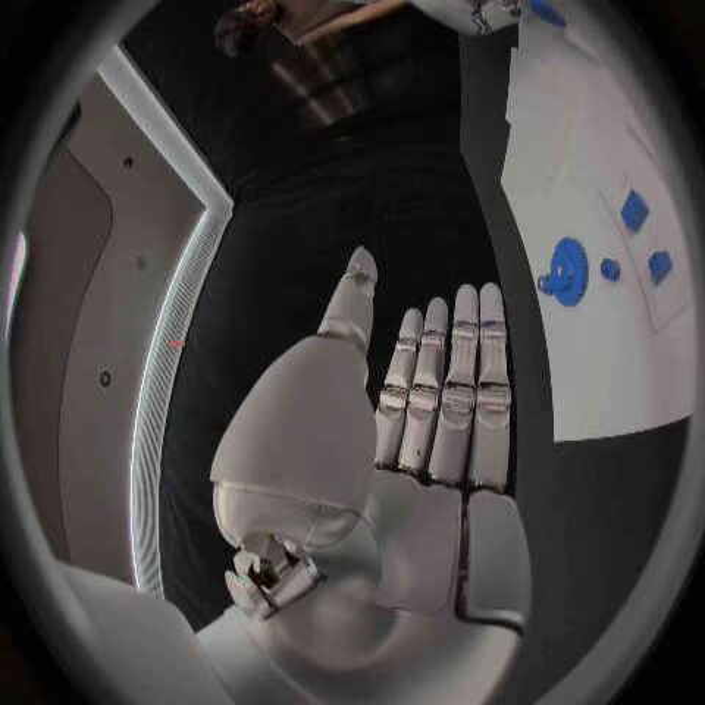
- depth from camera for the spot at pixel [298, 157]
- 1189 millimetres.
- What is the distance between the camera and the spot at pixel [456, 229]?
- 626 millimetres.
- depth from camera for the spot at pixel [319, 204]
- 1005 millimetres.
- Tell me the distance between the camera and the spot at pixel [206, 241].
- 1504 millimetres.
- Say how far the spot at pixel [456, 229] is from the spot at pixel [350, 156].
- 885 millimetres.
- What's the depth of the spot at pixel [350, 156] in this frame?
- 1055 millimetres.
